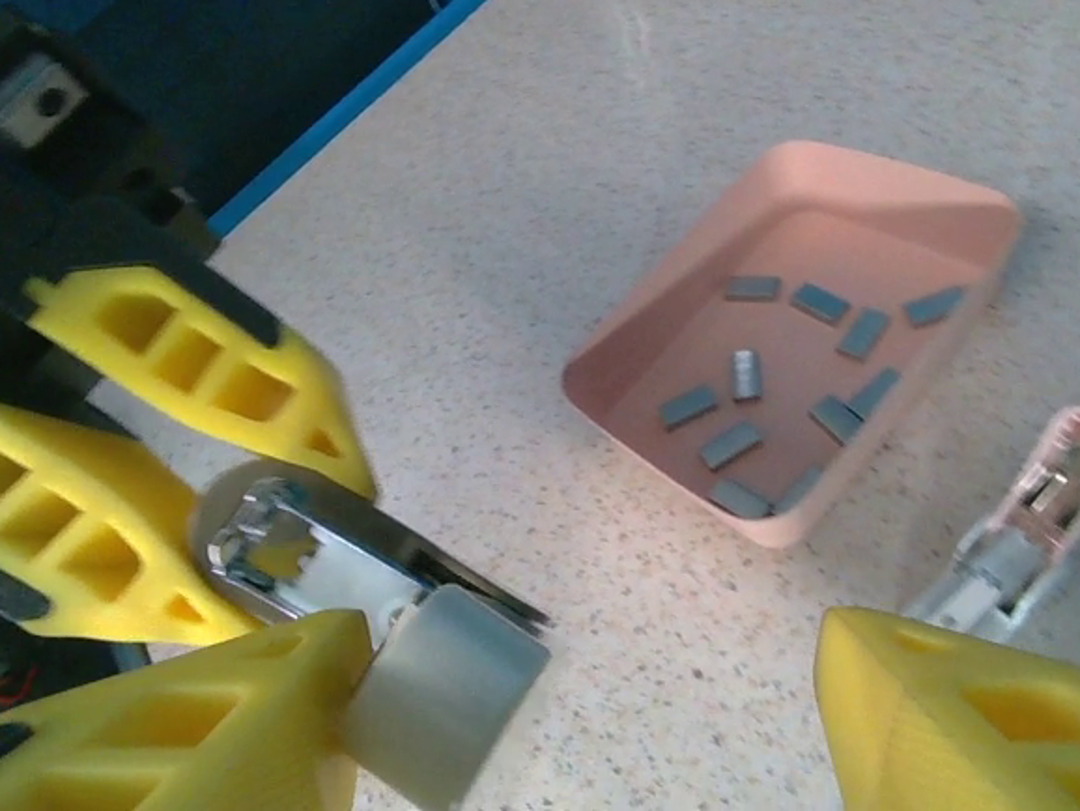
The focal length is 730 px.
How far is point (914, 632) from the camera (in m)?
0.081
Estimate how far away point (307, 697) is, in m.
0.074
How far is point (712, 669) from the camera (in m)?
0.281
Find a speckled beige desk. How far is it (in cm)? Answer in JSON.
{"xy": [544, 105], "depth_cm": 56.0}
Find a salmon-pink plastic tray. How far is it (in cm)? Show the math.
Location: (901, 180)
Edges: (665, 477), (912, 165)
Apparent span = √((912 - 665)² + (477 - 165)²) = 398 px
Actual span ≈ 18.0 cm
Distance = focal length · actual span / apparent span = 730 · 18.0 / 398 = 33.0 cm
